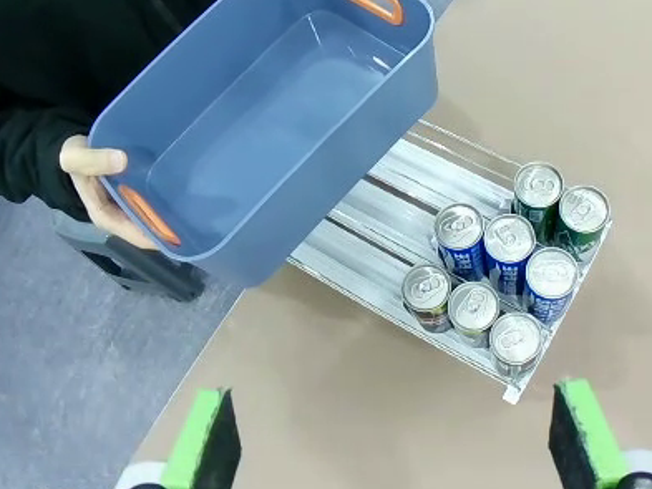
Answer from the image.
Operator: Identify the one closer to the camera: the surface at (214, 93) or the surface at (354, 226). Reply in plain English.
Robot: The surface at (214, 93) sits closer.
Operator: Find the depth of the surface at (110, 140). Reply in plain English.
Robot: It's roughly 20.5 inches from the lens.
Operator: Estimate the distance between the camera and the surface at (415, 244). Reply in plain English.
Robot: Roughly 29.1 inches from the viewpoint.
